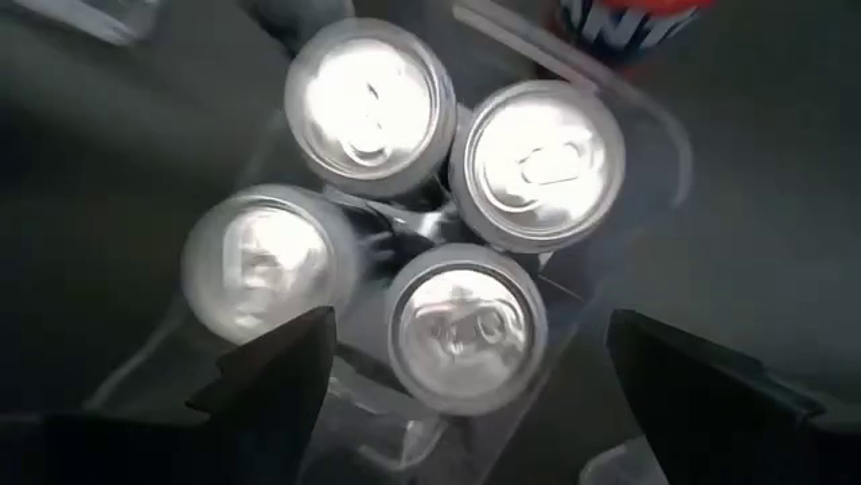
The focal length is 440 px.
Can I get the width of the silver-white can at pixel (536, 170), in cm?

6 centimeters.

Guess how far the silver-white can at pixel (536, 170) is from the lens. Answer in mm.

152 millimeters.

